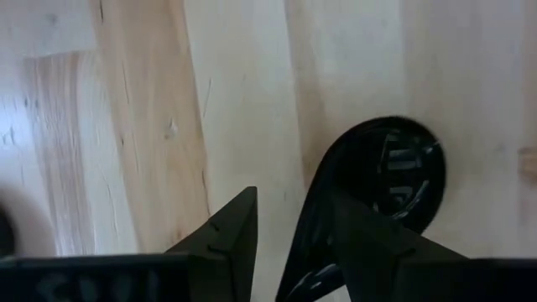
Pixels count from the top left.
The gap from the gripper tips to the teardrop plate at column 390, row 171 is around 1.6 inches.
